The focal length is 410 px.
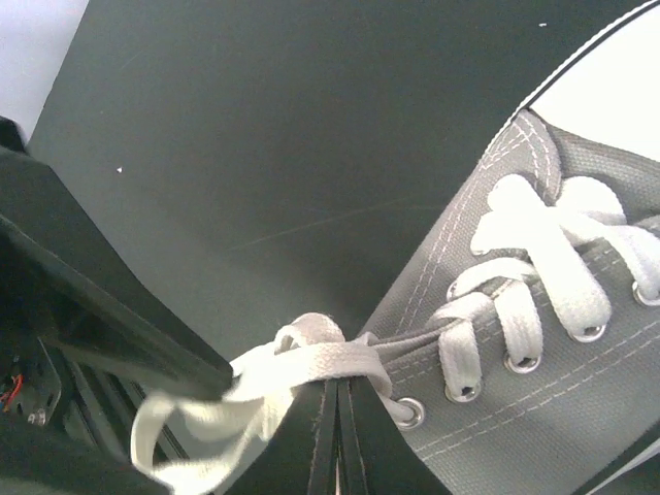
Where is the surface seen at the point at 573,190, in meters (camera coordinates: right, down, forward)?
(0.063, -0.015, 0.101)

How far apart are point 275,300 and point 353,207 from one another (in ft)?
0.210

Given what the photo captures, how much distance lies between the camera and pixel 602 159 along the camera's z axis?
104 mm

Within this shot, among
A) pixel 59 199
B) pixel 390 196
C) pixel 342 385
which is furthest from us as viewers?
pixel 390 196

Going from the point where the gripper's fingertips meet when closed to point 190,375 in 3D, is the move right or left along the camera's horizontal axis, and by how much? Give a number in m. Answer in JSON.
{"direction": "left", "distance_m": 0.039}

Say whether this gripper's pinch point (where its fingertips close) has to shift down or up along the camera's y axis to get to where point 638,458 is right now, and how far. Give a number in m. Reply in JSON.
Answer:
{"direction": "down", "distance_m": 0.021}

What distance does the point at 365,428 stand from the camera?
0.065m

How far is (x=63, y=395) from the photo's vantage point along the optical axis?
30.4 centimetres

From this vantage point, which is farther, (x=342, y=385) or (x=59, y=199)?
(x=59, y=199)

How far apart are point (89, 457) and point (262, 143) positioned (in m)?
0.195

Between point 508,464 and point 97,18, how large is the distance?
564mm

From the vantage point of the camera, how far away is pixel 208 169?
271mm

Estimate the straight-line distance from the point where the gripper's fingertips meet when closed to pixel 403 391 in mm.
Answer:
21

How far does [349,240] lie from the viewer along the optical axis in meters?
0.196

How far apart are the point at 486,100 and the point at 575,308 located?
110mm

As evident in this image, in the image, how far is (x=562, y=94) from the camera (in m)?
0.119

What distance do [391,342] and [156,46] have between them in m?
0.362

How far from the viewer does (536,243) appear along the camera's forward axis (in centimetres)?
9.8

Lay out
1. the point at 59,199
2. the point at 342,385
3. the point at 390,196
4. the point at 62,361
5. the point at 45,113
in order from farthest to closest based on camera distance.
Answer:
the point at 45,113
the point at 62,361
the point at 390,196
the point at 59,199
the point at 342,385

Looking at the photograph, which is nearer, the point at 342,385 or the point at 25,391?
the point at 342,385

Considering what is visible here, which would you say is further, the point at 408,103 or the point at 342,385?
the point at 408,103

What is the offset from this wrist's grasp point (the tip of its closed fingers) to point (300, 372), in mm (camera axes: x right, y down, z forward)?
(-8, -7, -10)

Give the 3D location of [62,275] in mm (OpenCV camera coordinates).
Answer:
(-63, 6, 96)

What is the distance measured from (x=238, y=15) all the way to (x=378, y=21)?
12.8 cm

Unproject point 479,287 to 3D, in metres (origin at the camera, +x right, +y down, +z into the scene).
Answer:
(0.040, 0.010, 0.105)

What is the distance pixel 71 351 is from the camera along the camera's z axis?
0.128m

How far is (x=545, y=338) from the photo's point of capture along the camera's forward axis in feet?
0.322
